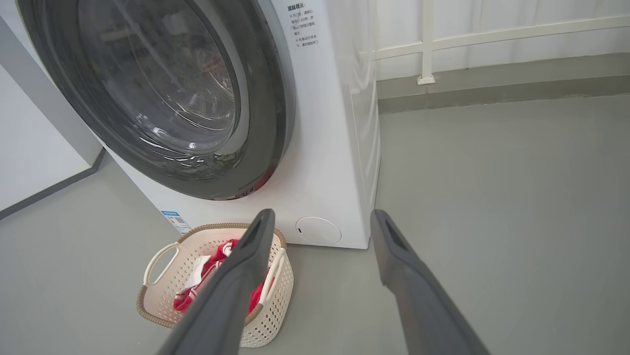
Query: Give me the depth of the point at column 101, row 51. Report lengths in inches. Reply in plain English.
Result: From the lens, the point at column 101, row 51 is about 15.3 in away.
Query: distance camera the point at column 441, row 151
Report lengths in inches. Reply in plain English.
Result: In this image, the depth of the point at column 441, row 151 is roughly 29.4 in.
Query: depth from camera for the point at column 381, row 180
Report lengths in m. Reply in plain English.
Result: The point at column 381, row 180 sits 0.709 m from the camera.
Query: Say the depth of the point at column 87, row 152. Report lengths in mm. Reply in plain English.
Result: From the lens, the point at column 87, row 152 is about 1208 mm away.
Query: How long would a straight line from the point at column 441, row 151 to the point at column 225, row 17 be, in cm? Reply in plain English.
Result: The actual distance between the point at column 441, row 151 and the point at column 225, row 17 is close to 69.7 cm.
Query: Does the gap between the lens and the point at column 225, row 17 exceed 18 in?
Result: no
